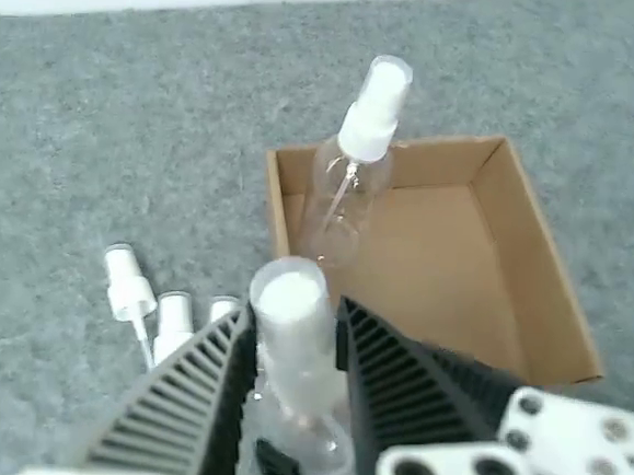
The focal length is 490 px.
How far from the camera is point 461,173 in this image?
0.362m

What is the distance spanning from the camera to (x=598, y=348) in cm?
32.2

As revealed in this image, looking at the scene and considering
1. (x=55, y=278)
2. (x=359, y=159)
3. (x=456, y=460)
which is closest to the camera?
(x=456, y=460)

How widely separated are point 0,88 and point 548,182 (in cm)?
42.5

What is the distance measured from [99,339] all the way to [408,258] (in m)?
0.202

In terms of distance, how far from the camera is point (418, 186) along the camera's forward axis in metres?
0.366

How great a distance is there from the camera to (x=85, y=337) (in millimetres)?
288

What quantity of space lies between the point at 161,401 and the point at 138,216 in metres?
0.261

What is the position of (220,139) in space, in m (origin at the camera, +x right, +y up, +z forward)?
(-0.073, 0.074, 0.373)

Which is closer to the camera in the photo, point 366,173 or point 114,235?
point 366,173

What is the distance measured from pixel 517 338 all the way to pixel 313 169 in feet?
0.569

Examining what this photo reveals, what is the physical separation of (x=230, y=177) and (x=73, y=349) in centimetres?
15.1

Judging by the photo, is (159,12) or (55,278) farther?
(159,12)

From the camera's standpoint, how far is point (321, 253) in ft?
1.048

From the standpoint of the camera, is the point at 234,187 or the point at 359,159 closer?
the point at 359,159

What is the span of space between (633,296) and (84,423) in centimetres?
35.9

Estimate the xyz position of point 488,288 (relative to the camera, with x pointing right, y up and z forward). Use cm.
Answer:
(11.6, -3.4, 33.3)

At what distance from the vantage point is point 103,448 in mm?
81

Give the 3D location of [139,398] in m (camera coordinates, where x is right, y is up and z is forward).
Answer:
(-0.033, -0.030, 0.092)

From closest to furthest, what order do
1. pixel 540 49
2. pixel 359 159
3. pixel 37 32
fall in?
pixel 359 159
pixel 37 32
pixel 540 49

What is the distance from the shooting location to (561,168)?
0.397 meters

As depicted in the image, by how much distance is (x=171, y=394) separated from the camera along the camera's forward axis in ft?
0.306

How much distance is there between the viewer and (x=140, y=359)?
0.934ft
